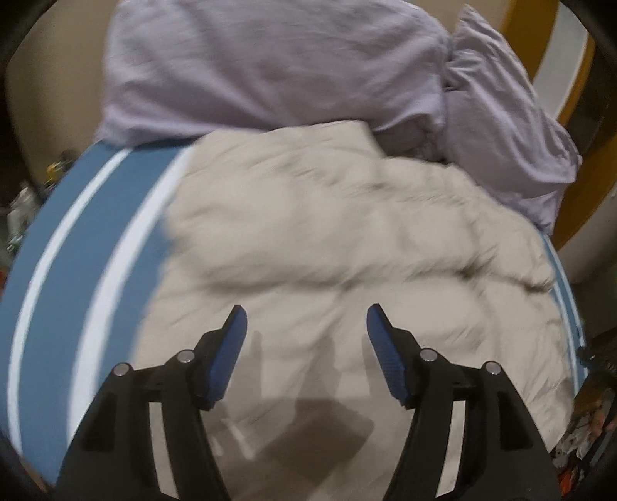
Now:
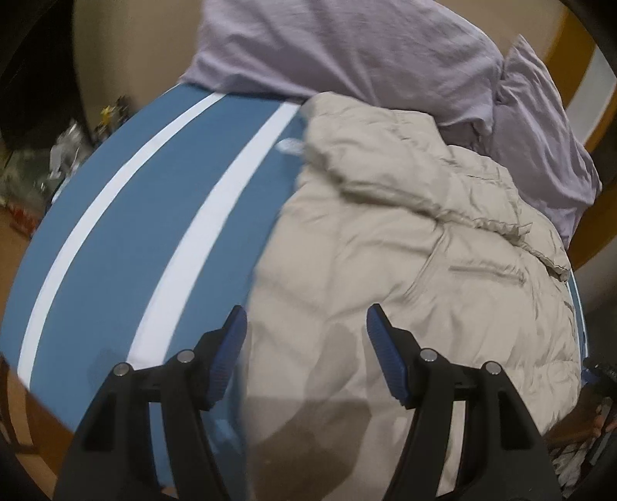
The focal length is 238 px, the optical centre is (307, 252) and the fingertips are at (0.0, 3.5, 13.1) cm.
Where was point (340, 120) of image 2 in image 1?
[213, 173]
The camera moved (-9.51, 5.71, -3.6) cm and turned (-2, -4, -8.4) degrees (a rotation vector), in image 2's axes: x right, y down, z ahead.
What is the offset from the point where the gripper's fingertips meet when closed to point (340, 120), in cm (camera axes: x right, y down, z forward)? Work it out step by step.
Match in image 1: (213, 173)
Lens distortion: too large to triangulate
Estimated depth ≈ 22.6 cm
Right of the camera ≈ 3.6 cm
Down from the camera ≈ -14.3 cm
Offset = (right, down, depth) - fingertips = (3.6, -14.3, 22.6) - (0.0, 3.5, 13.1) = (3.6, -17.8, 9.5) cm
Between the fingers? no
